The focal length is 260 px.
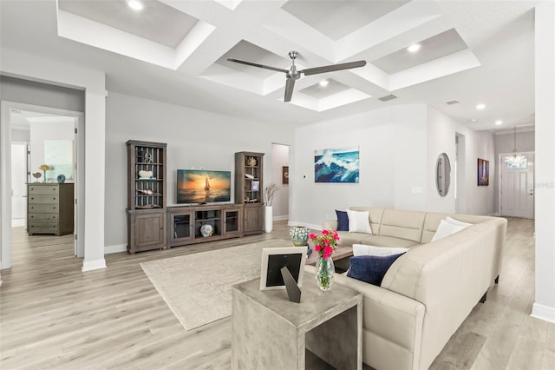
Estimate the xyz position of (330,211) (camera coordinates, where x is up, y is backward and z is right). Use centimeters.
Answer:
(-68, -680, 138)

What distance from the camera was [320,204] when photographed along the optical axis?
7.04 meters

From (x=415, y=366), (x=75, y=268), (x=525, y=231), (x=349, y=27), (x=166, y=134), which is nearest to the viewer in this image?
(x=415, y=366)

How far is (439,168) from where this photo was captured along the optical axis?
573 cm

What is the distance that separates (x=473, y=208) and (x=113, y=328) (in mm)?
9019

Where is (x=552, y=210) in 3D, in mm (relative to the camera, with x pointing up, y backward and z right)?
(-229, -2361, 2467)

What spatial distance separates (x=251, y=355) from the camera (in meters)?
1.48

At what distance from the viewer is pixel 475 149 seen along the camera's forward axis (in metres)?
7.93

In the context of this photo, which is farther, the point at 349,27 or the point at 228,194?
the point at 228,194

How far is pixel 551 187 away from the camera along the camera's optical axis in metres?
2.37

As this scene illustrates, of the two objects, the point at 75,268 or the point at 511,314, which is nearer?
the point at 511,314

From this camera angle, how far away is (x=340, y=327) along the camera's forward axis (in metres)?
1.64

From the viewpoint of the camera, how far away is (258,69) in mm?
4340

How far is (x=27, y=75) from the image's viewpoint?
3.38m

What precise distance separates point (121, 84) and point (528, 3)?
522 cm

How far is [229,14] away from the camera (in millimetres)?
2520

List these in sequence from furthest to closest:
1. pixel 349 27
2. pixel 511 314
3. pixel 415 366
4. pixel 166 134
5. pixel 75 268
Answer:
pixel 166 134 > pixel 75 268 > pixel 349 27 > pixel 511 314 > pixel 415 366

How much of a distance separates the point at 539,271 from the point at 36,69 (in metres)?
6.11

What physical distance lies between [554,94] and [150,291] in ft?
14.7

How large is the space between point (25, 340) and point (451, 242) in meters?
3.36

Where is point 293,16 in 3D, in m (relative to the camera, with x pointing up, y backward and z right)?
(1.87, -2.93, 0.18)

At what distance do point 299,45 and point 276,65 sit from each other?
1.05 meters

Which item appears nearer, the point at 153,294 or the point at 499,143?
the point at 153,294
